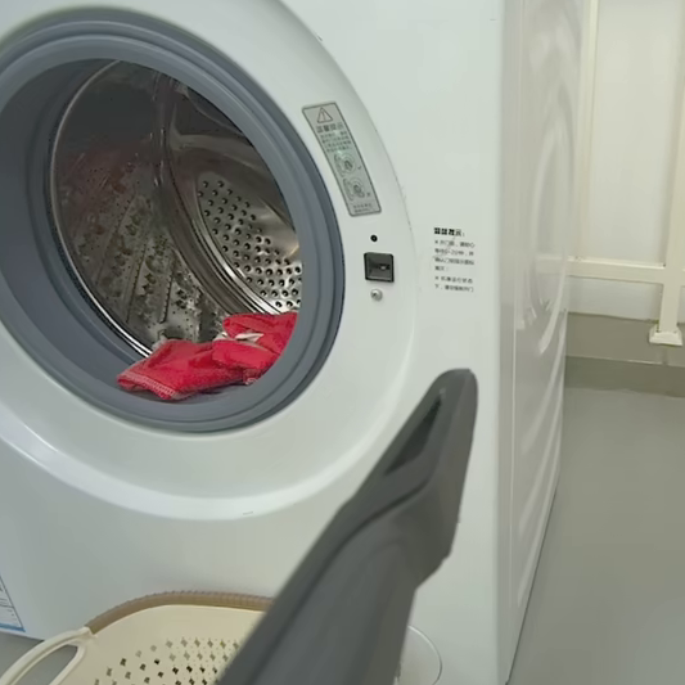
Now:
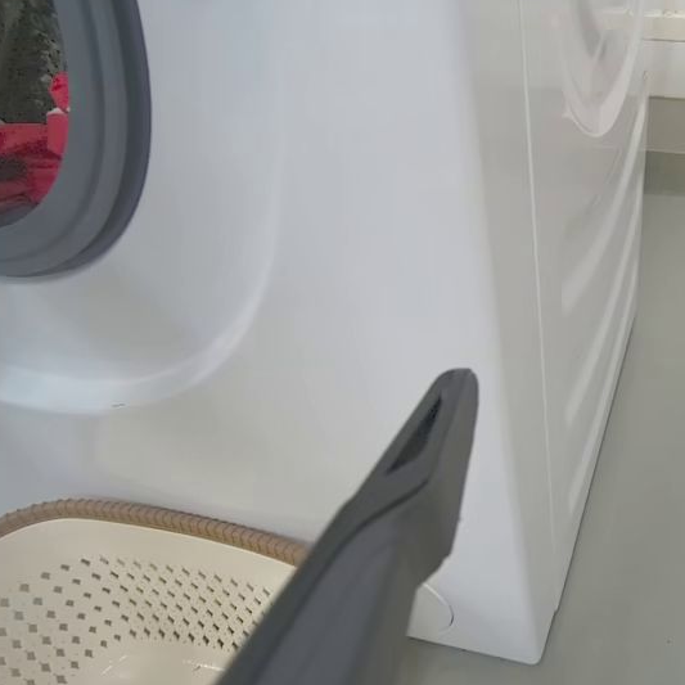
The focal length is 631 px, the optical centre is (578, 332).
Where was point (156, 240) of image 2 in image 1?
[308, 411]
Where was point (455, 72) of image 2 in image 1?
[494, 342]
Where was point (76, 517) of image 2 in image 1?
[179, 604]
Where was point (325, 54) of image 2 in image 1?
[440, 333]
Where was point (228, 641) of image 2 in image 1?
out of view
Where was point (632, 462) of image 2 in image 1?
[560, 581]
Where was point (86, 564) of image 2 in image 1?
[169, 646]
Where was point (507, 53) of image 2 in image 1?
[510, 330]
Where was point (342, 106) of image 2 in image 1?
[442, 353]
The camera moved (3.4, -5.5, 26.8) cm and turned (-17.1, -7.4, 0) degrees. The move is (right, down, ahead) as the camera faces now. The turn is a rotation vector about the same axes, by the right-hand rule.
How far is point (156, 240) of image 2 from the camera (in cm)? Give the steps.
In image 1: (308, 411)
Lens distortion: small
Corrected for the turn = (308, 411) rotated by (17.1, 7.4, 0) degrees = (399, 222)
Disparity in x = 399 − 156 = 243 px
Pixels from centre = 399 − 578 = -179 px
Depth = (focal length × move right − pixels from centre × move ahead) / disparity = (631 × 3.4 − (-179) × 26.8) / 243 = (2145.4 − (-4797.2)) / 243 = 6942.6 / 243 = 28.6 cm
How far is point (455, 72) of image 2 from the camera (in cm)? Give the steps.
In image 1: (494, 342)
Lens distortion: small
Corrected for the turn = (494, 342) rotated by (17.1, 7.4, 0) degrees = (575, 149)
Disparity in x = 575 − 455 = 120 px
Pixels from centre = 575 − 578 = -3 px
Depth = (focal length × move right − pixels from centre × move ahead) / disparity = (631 × 3.4 − (-3) × 26.8) / 120 = (2145.4 − (-80.4)) / 120 = 2225.8 / 120 = 18.5 cm
